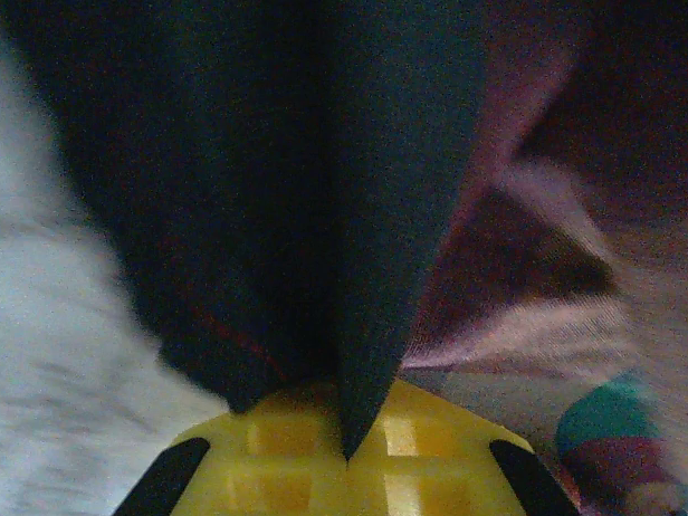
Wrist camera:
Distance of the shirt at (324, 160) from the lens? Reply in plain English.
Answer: The depth at the shirt at (324, 160) is 2.5 in.
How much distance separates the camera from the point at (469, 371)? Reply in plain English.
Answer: The photo places the point at (469, 371) at a depth of 4.0 in.
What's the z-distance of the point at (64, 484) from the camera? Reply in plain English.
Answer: The point at (64, 484) appears at a camera distance of 3.0 in.
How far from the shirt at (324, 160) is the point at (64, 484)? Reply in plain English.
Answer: A string stretched from the point at (64, 484) to the shirt at (324, 160) would measure 2.8 in.
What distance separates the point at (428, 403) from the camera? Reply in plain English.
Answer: The point at (428, 403) has a depth from the camera of 3.0 in.
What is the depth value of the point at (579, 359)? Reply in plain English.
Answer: Looking through the camera, the point at (579, 359) is about 4.0 in away.
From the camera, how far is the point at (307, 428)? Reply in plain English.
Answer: The distance from the camera to the point at (307, 428) is 2.8 in.
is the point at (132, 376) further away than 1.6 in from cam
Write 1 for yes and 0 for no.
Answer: 1
